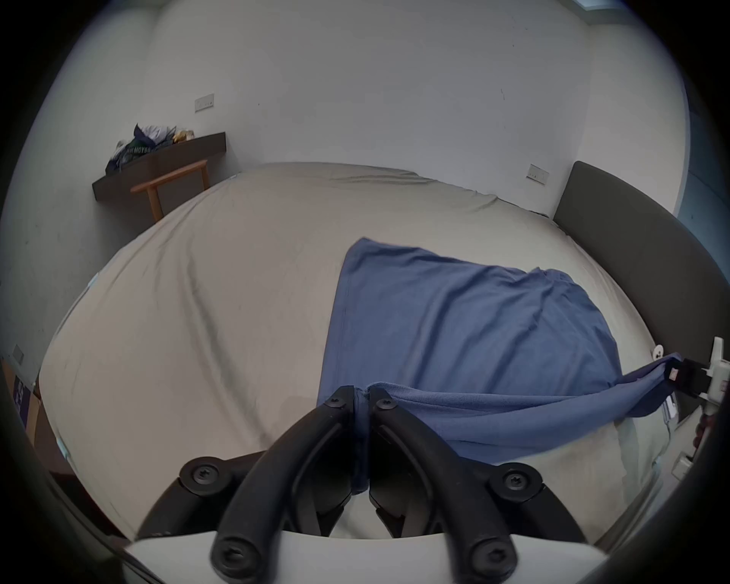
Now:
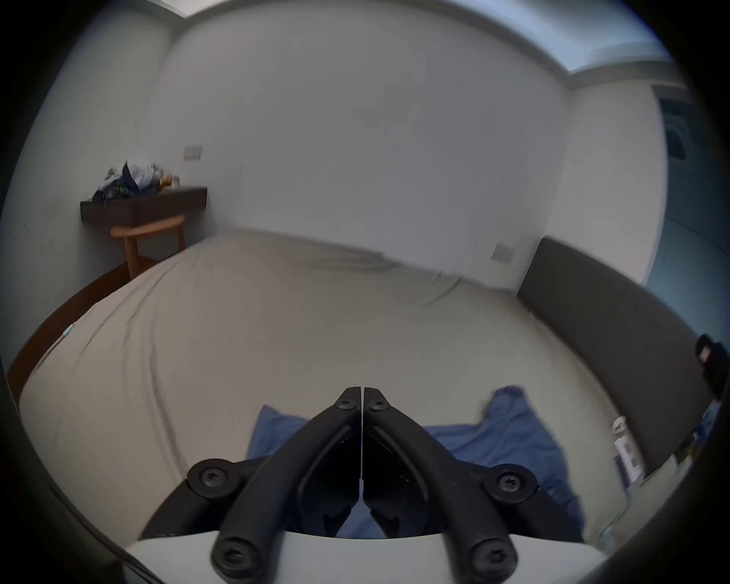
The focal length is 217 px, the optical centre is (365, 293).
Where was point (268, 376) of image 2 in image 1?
[329, 260]
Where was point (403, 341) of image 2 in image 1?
[458, 236]
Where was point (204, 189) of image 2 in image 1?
[222, 134]
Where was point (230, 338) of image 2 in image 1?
[280, 235]
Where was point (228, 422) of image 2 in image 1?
[289, 306]
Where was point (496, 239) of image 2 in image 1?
[530, 159]
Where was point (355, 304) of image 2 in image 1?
[402, 207]
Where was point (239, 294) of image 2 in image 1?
[281, 204]
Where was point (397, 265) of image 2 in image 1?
[433, 183]
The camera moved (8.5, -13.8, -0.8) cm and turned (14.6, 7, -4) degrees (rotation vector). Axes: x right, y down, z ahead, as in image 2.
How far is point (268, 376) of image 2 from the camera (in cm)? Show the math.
In image 1: (329, 260)
Lens distortion: too large to triangulate
Depth by eye ~ 39.9 cm
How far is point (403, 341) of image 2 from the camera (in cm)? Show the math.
In image 1: (458, 236)
Lens distortion: too large to triangulate
Depth by eye ~ 64.0 cm
